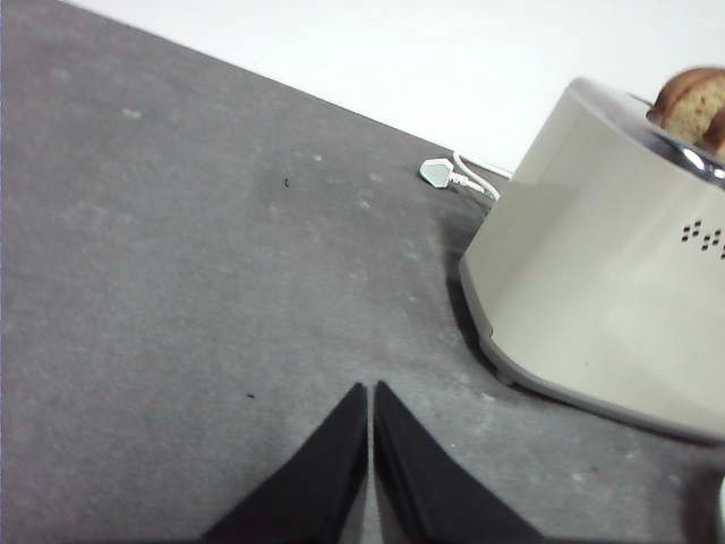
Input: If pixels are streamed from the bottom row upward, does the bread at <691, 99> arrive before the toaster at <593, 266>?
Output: No
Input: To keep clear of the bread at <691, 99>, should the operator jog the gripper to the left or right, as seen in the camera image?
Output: Left
